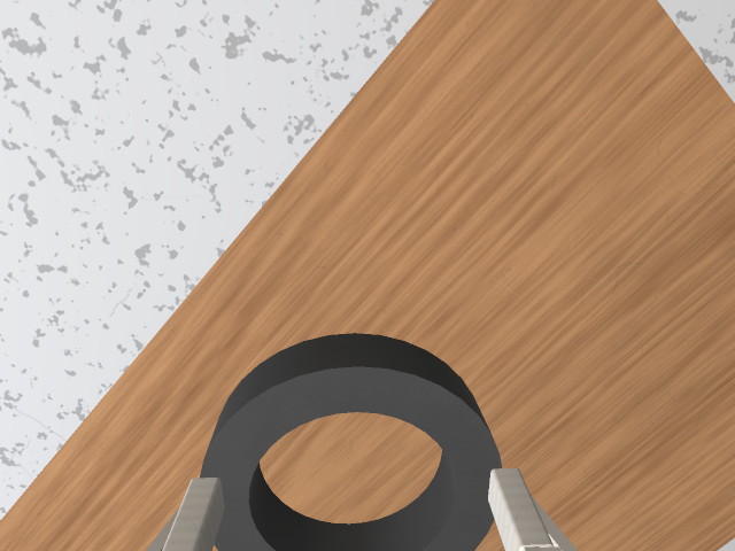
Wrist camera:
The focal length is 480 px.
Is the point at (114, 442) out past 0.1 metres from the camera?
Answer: Yes.
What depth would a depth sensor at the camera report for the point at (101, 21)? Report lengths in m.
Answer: 0.141
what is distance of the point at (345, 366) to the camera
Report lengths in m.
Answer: 0.158
